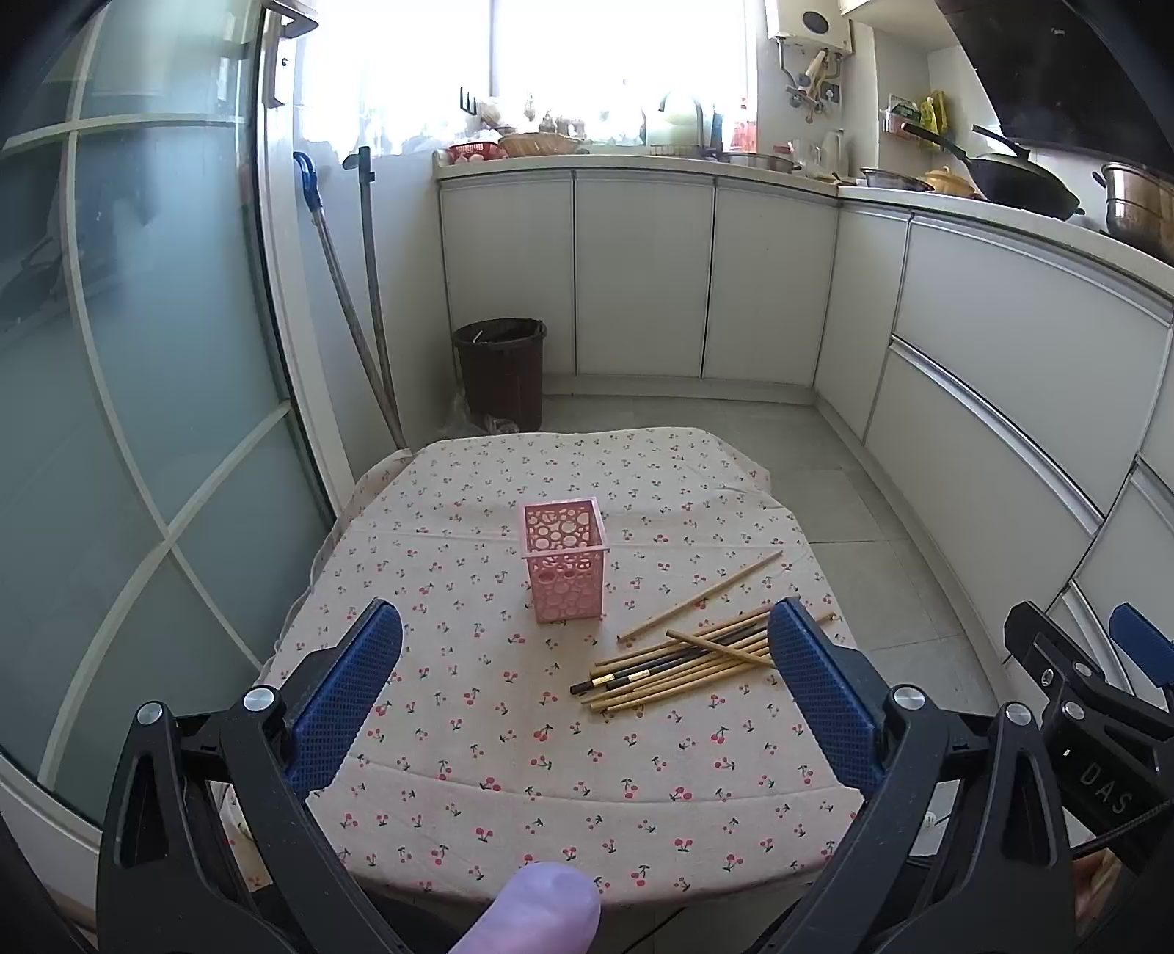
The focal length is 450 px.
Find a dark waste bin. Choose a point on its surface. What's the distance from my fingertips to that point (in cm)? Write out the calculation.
Where the fingertips would meet: at (586, 597), depth ~ 13.1 cm
Dark waste bin: at (499, 352), depth ~ 109.7 cm
Ahead = object depth - fingertip depth = 109.7 - 13.1 = 96.6 cm
Right of the fingertips ~ -22.2 cm
Down from the fingertips ~ -35.3 cm
Total distance = sqrt(ahead**2 + right**2 + down**2) = sqrt(96.6**2 + (-22.2)**2 + (-35.3)**2) = 105.2 cm
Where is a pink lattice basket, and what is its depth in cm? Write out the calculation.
Location: (564, 584)
Opposite edges: (560, 501), (571, 618)
Size in the image = sqrt((571 - 560)**2 + (618 - 501)**2) = 118 px
Real size ~ 11.7 cm
Distance from the camera = focal length * real size / size in the image = 450 * 11.7 / 118 = 44.6 cm
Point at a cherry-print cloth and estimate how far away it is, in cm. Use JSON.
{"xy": [475, 773], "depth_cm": 30.7}
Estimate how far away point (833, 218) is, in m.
1.06
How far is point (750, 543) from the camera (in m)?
0.54
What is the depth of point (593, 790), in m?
0.30
